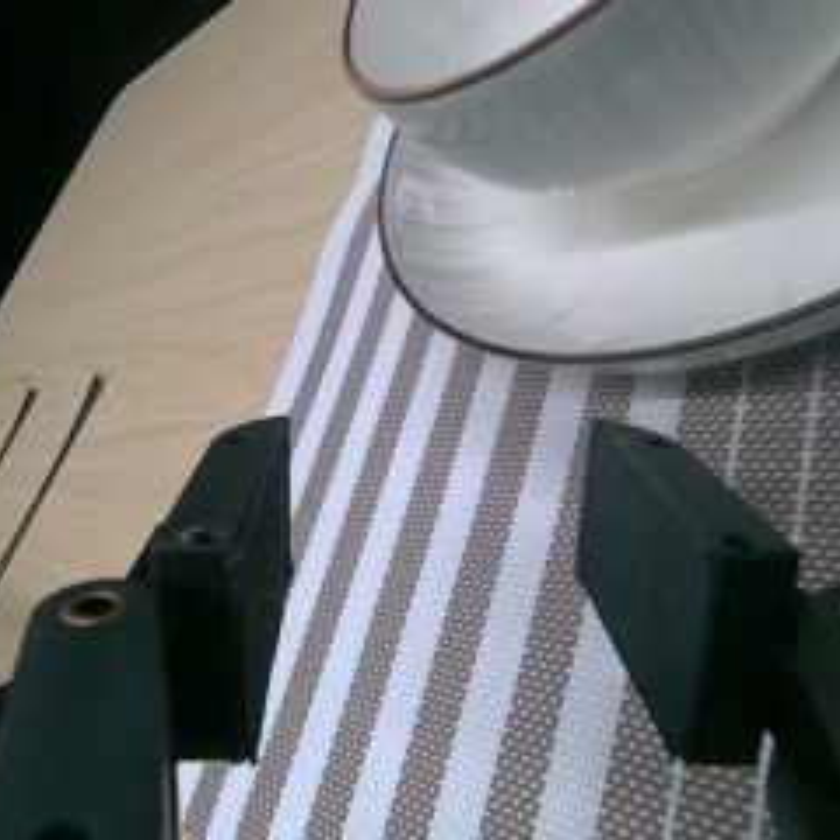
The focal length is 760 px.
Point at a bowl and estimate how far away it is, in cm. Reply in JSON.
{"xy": [568, 96], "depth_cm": 12.1}
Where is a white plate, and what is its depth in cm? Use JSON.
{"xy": [691, 271], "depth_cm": 15.8}
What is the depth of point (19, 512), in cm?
39.6
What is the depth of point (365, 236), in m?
0.275
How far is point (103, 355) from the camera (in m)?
0.418
